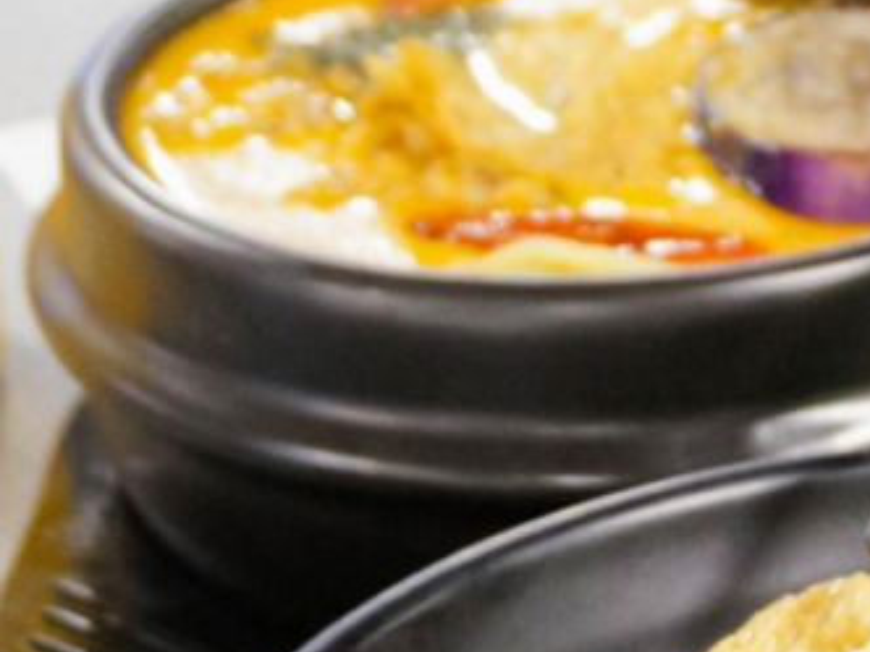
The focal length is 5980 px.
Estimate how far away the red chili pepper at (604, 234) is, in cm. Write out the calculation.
Opposite edges: (412, 220), (757, 245)
Actual span ~ 4.9 cm
Span in the image = sqrt((757 - 412)**2 + (245 - 220)**2) = 346 px
Depth = focal length * actual span / span in the image = 5980 * 4.9 / 346 = 84.7 cm
